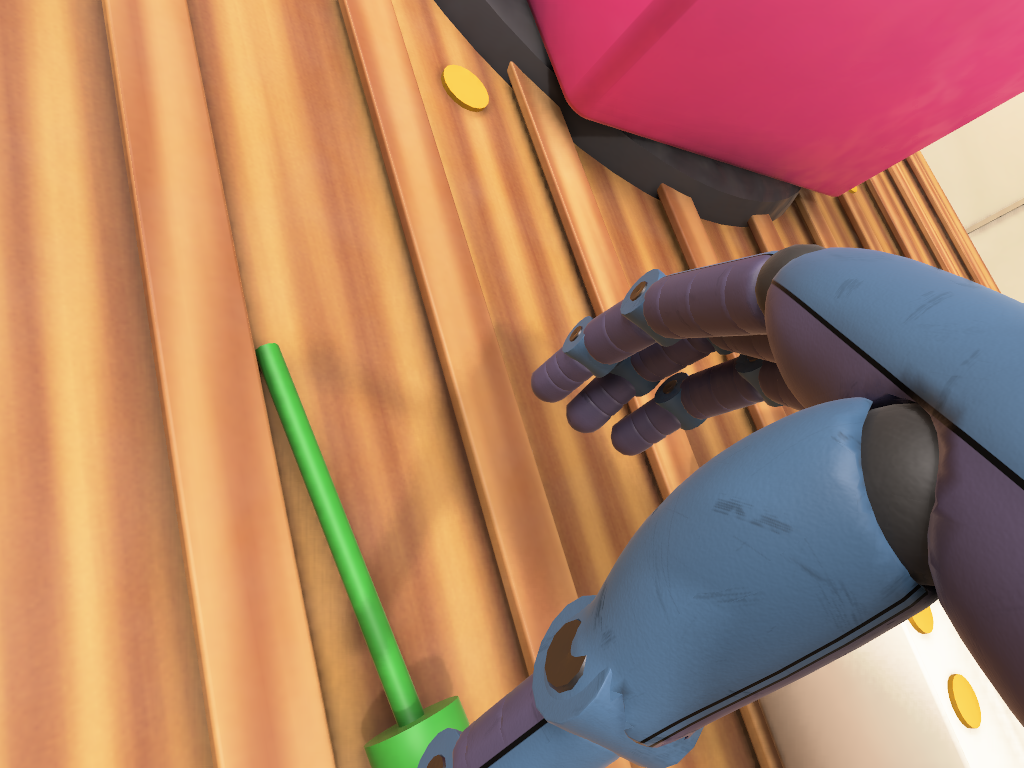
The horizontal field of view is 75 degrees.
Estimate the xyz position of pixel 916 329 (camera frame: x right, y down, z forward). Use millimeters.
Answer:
(53, -7, 86)

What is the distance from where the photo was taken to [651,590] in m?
0.09

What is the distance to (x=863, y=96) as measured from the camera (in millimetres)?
522

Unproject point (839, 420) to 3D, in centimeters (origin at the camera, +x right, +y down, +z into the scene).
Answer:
(4.1, 0.5, 8.3)

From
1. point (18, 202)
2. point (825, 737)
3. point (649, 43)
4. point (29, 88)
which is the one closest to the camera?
point (18, 202)

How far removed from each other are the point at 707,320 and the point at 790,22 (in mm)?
363

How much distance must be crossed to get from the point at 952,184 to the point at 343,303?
1.53 m

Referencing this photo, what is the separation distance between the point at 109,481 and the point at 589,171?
15.10 inches

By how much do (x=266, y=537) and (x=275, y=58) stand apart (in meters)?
0.26

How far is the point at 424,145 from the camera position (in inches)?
14.90

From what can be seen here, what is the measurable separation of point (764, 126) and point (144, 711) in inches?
21.37

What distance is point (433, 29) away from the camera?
1.485 ft

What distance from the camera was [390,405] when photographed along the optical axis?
1.008 ft

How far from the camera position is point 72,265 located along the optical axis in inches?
9.83

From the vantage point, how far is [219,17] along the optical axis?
343 mm

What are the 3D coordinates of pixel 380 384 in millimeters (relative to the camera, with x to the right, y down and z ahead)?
(-61, 0, 309)

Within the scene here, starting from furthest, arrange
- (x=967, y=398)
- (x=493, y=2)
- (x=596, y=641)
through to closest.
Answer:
(x=493, y=2)
(x=596, y=641)
(x=967, y=398)

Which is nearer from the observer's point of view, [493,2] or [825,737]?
[825,737]

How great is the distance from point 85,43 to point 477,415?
23.8 centimetres

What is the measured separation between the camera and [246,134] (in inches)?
12.71

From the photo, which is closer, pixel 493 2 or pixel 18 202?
pixel 18 202

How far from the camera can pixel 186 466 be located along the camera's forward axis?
0.23m

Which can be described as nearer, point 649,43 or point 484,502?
point 484,502
